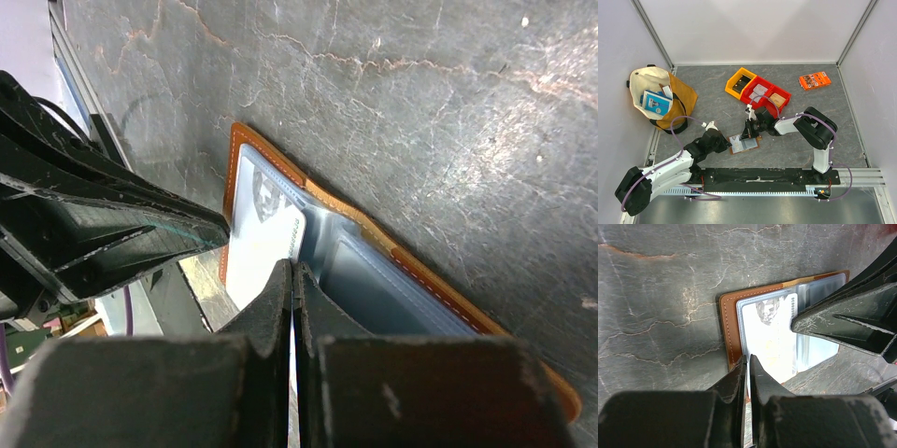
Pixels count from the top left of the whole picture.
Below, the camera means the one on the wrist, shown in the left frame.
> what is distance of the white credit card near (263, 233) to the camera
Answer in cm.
The depth is 16.6 centimeters.
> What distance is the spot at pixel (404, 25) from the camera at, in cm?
I'd estimate 9.9 centimeters.
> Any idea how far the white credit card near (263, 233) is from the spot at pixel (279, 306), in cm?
Straight line: 7.3 centimeters.
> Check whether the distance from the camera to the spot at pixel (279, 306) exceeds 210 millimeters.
nope
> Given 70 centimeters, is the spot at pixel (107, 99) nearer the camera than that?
yep
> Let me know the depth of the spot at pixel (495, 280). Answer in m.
Roughly 0.095 meters.
